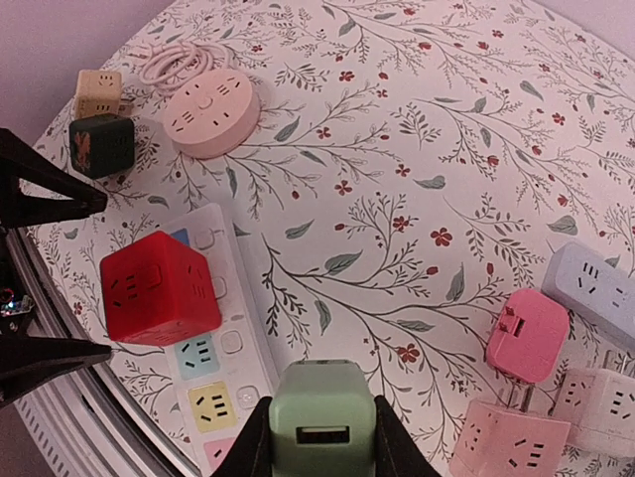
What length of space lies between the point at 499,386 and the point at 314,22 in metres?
0.444

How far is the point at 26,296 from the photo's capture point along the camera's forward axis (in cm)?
28.9

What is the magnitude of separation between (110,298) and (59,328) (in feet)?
0.620

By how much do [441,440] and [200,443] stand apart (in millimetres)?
179

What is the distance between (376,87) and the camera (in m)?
0.323

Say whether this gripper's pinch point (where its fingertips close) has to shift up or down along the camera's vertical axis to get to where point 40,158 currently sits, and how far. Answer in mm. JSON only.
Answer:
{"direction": "up", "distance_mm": 94}

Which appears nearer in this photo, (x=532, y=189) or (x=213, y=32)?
(x=532, y=189)

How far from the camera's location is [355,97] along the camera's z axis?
0.322 m

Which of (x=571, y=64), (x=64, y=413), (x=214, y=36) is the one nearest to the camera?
(x=64, y=413)

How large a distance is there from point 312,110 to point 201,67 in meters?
0.169

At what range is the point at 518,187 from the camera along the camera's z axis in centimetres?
26.7

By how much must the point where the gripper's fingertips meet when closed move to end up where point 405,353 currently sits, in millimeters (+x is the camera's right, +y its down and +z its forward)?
(64, 34, 146)

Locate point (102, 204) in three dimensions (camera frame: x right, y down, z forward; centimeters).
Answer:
(-12.6, -1.9, 16.9)

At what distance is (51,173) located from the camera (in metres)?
0.139

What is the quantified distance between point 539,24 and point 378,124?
31.1 cm

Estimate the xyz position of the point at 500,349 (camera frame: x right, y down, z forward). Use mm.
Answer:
(133, 82, 214)

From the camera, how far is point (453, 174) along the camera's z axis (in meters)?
0.280

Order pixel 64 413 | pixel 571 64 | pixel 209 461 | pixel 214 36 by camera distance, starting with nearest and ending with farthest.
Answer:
pixel 209 461, pixel 64 413, pixel 571 64, pixel 214 36

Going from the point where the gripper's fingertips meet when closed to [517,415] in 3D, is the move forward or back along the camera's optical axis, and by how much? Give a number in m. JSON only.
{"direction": "forward", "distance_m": 0.068}

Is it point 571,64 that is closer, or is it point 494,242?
point 494,242

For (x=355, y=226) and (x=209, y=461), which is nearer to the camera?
(x=209, y=461)

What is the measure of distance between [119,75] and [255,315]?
13.57 inches

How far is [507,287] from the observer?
242 mm

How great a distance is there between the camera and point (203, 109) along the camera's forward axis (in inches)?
12.18

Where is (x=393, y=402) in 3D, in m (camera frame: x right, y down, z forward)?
(0.055, 0.123, 0.227)

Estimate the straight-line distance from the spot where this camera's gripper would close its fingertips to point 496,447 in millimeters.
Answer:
143

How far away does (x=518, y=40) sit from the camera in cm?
32.6
